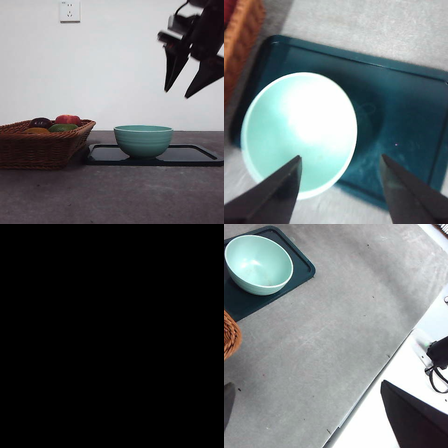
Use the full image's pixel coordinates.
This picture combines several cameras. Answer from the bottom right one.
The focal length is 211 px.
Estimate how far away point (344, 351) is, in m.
0.43
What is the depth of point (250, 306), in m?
0.40
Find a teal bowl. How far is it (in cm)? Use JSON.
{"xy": [259, 263], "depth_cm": 43.5}
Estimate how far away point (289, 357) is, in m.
0.38
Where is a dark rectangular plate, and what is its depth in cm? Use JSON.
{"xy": [296, 270], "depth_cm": 48.2}
